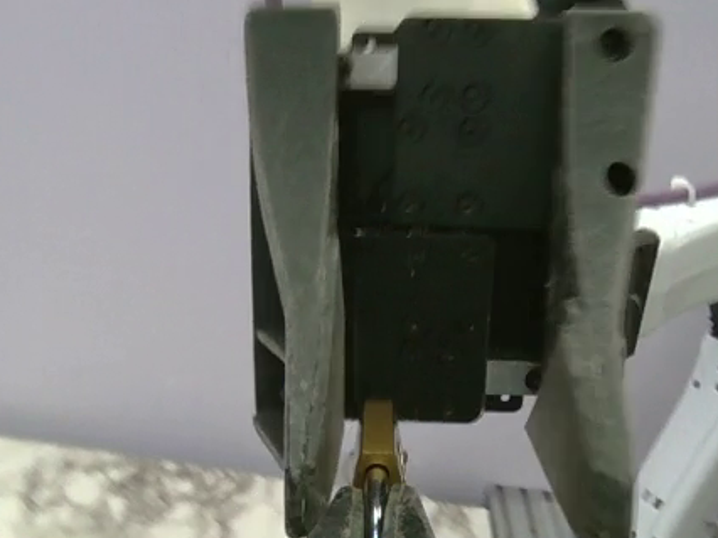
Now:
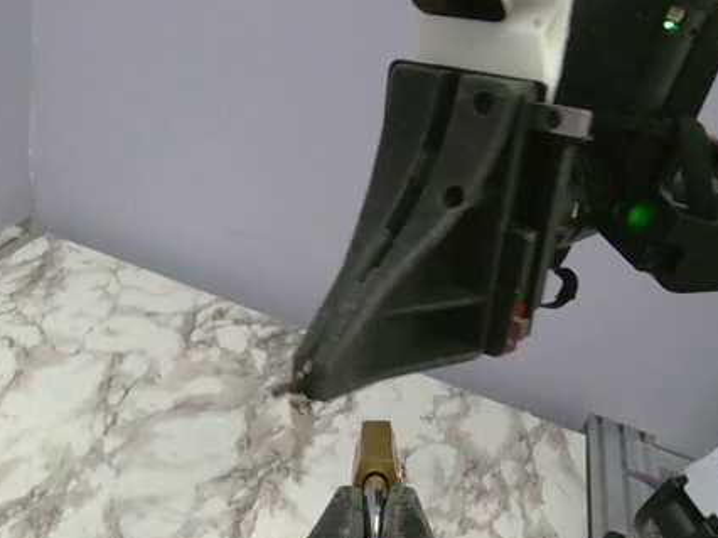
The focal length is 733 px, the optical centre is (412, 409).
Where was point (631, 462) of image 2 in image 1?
[540, 531]
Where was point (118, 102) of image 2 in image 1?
out of view
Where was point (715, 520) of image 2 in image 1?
out of view
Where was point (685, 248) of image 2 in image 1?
moved
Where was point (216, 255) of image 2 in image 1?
[55, 402]
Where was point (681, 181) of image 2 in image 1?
moved
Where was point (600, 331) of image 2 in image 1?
hidden
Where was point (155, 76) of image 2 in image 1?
out of view
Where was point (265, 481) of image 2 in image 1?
out of view
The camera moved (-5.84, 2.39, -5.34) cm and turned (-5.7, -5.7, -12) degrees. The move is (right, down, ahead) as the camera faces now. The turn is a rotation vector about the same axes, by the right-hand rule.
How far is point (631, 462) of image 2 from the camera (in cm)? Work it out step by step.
Match in image 1: (540, 531)
Lens distortion: small
Without the rotation = (540, 531) rotated by (5.7, 5.7, 12) degrees = (593, 491)
Parallax in x = 593 − 631 = -38 px
Pixels from centre = 593 − 412 = 181 px
Depth = (focal length × move right − pixels from centre × move ahead) ÷ parallax = (733 × (-5.84) − 181 × (-5.34)) ÷ (-38) = (-4280.72 − (-966.54)) ÷ (-38) = -3314.18 ÷ (-38) = 87.2 cm
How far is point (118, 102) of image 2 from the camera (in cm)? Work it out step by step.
Match in image 1: out of view, so can't triangulate
Depth by eye ≈ 81.6 cm
